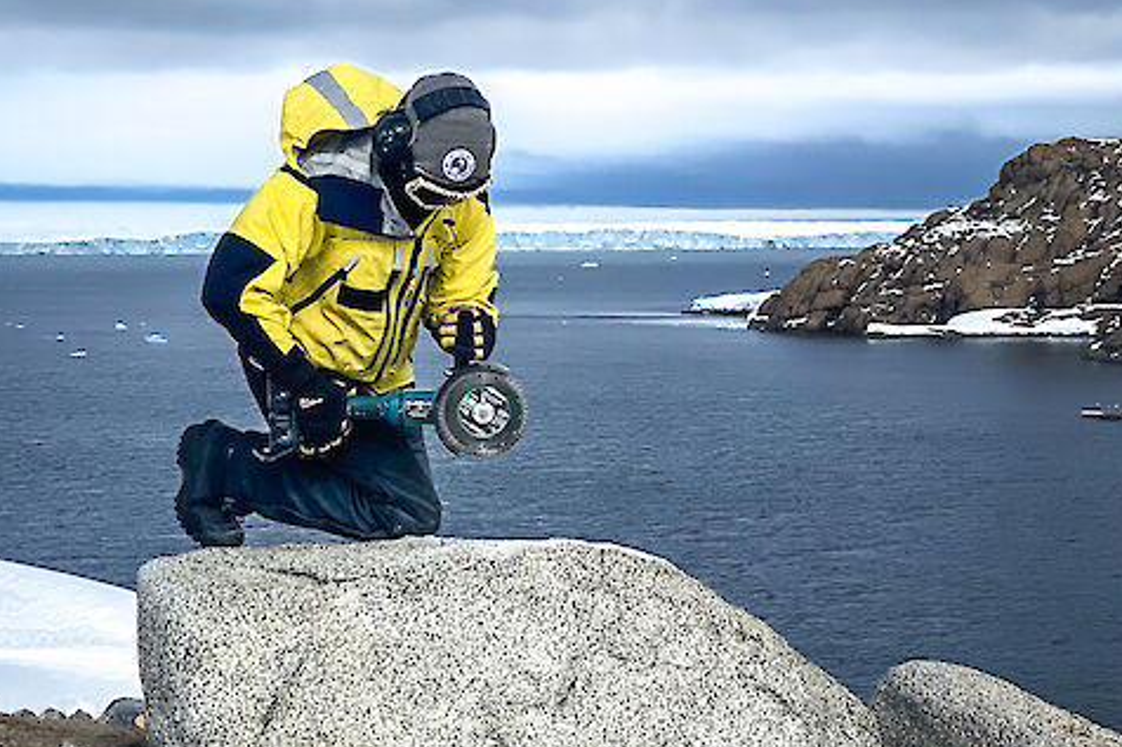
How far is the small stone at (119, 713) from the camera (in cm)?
1076.6
